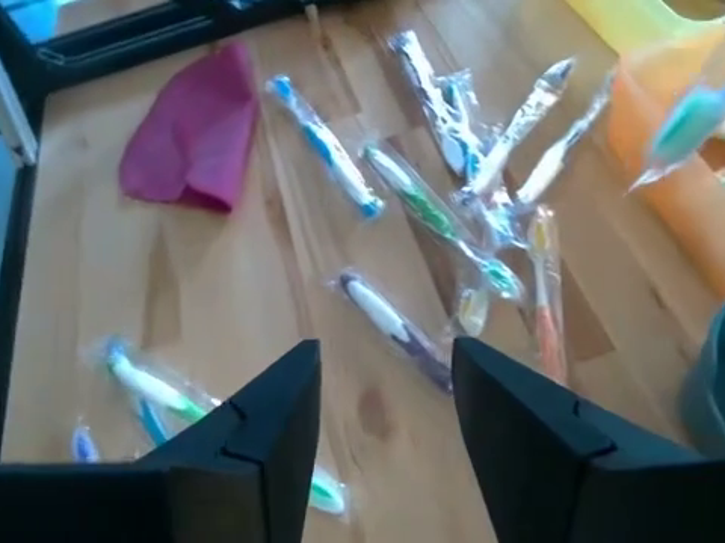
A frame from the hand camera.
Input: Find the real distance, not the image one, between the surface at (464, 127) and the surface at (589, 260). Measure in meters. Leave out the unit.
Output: 0.138
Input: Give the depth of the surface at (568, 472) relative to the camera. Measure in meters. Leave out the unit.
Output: 0.062
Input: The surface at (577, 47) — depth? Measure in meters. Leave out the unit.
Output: 0.437
